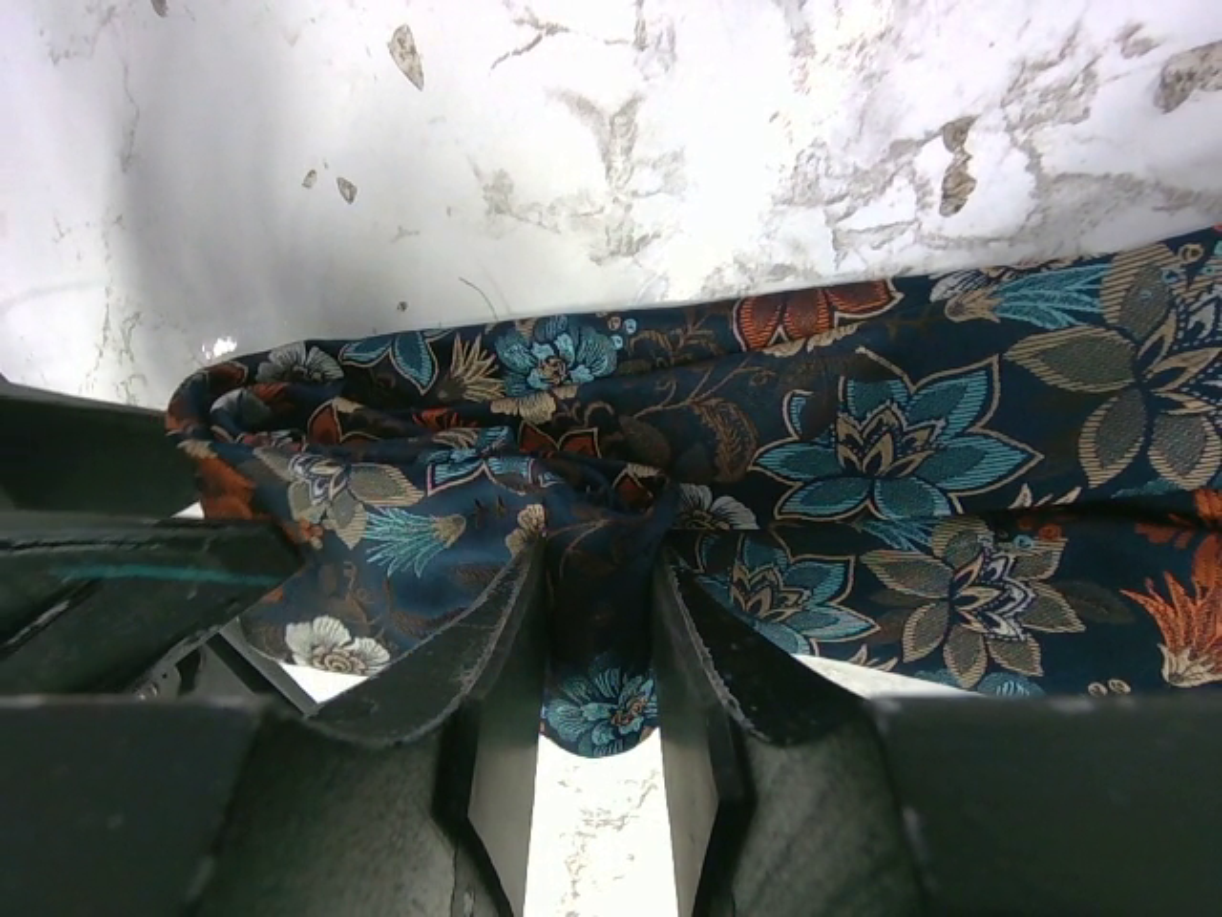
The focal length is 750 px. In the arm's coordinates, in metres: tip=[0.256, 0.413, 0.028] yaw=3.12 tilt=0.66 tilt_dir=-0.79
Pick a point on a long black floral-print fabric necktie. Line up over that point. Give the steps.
Long black floral-print fabric necktie: at (940, 478)
Spot straight below the gripper: (598, 564)
Gap right in the picture: about 0.058 m
Gap up in the picture: about 0.031 m
Picture right, in the arm's axes = (cos(yaw), sin(yaw)) = (cos(3.12), sin(3.12)) = (-1.000, 0.022)
Picture up, in the arm's axes = (-sin(yaw), cos(yaw)) = (-0.022, -1.000)
Move = gap right * picture right + gap up * picture up = 0.058 * (-1.000, 0.022) + 0.031 * (-0.022, -1.000) = (-0.059, -0.030) m
Goal = tip + move = (0.256, 0.413) + (-0.059, -0.030) = (0.197, 0.383) m
Distance to move = sqrt((-0.059)^2 + (-0.030)^2) = 0.066 m
Lined up to begin with (within 0.02 m)? 0.066 >= 0.02, so no
